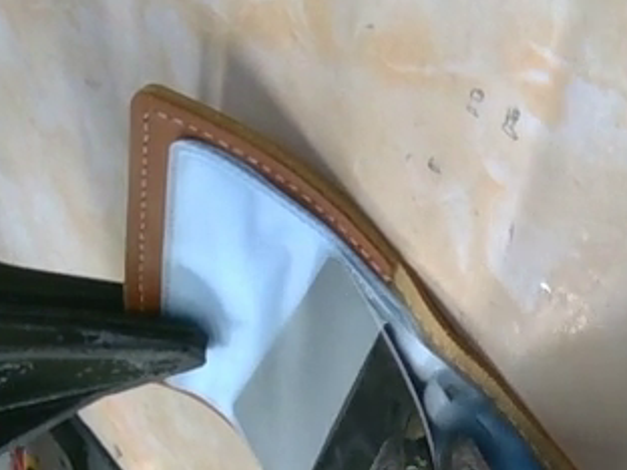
Q: Tell me the depth offset from pixel <308, 191> to pixel <284, 468>. No need to be exact.
A: 5 cm
Q: what depth is pixel <435, 316> at
No need to be exact.
A: 14 cm
Q: Depth of pixel <314, 426> from the viewer? No need to be exact.
A: 18 cm
Q: Looking at this photo, what's the depth of pixel <322, 320>? No need to be exact.
A: 17 cm
Q: Tell me how far into the scene pixel <328, 428> sits, measured from the camera. No need to be exact.
A: 18 cm
Q: Let me know the depth of pixel <368, 400>. No need to be exact.
A: 16 cm
